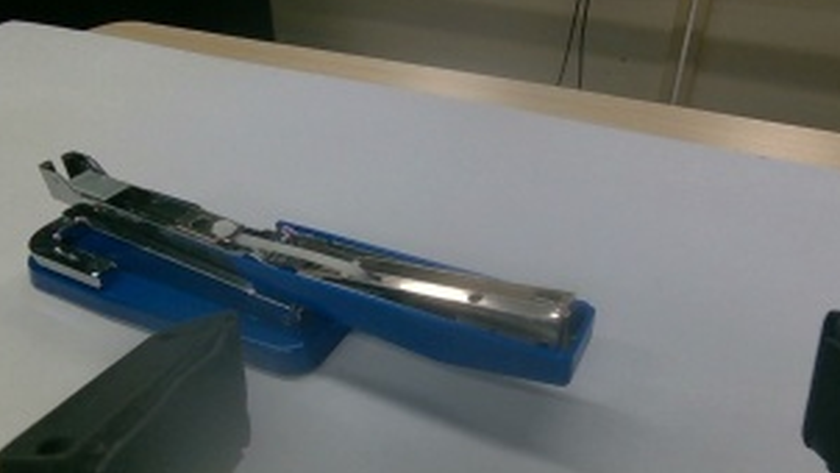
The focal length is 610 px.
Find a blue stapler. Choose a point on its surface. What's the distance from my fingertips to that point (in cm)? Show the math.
Where the fingertips would meet: pixel (516, 329), depth ≈ 11.2 cm
Blue stapler: pixel (140, 257), depth ≈ 21.4 cm
Forward = object depth − fingertip depth = 21.4 − 11.2 = 10.2 cm
Right of the fingertips ≈ -12.6 cm
Down from the fingertips ≈ -2.0 cm
Straight-line distance = √(forward² + right² + down²) = √(10.2² + (-12.6)² + (-2.0)²) = 16.3 cm
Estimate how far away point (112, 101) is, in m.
0.371
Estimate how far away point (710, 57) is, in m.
1.311
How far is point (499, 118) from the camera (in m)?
0.350
